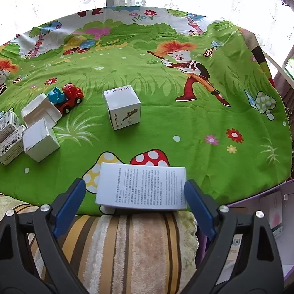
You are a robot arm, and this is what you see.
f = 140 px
larger camera distance the red toy truck located at <70, 97> or the white cube box located at <122, 107> = red toy truck
the white cube box located at <122, 107> - width (cm) = 4.1
the striped blanket located at <122, 249> depth value (cm) = 8.2
